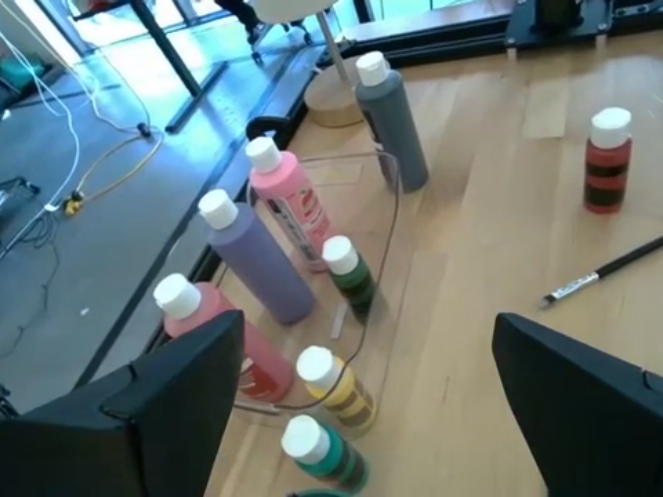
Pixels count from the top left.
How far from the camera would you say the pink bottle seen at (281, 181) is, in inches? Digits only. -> 15.9
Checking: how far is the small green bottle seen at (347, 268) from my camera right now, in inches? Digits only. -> 14.8
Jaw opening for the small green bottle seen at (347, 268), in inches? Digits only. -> 1.2
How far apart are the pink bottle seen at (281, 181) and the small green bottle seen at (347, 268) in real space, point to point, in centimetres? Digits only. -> 10.1
